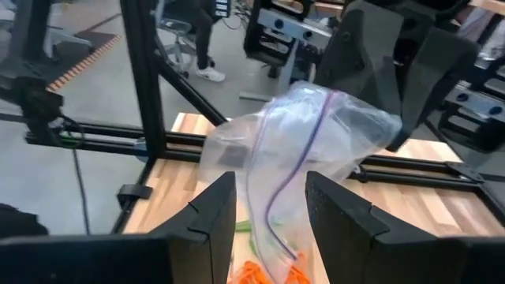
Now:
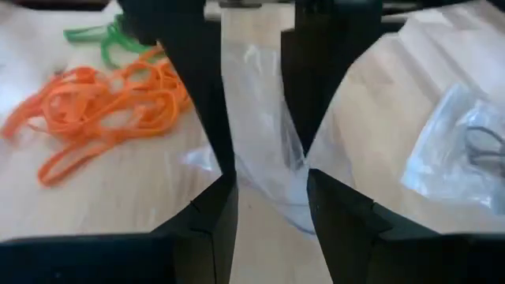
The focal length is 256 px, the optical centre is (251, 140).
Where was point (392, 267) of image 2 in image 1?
on the gripper
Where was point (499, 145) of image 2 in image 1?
out of view
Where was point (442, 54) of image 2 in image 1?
hidden
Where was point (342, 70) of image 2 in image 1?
moved
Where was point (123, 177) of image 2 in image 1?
out of view
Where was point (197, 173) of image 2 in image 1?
out of view
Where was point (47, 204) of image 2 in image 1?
out of view
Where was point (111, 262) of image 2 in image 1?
on the gripper
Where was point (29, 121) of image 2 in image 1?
out of view
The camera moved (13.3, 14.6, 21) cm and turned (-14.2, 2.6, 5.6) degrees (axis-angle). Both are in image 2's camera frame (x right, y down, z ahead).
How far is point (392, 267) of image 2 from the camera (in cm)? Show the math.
Same point in image 1: it moves with the camera, so can't triangulate
Estimated depth ≈ 5.4 cm
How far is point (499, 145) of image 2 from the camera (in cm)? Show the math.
Same point in image 1: out of view, so can't triangulate
Estimated depth ≈ 19.9 cm
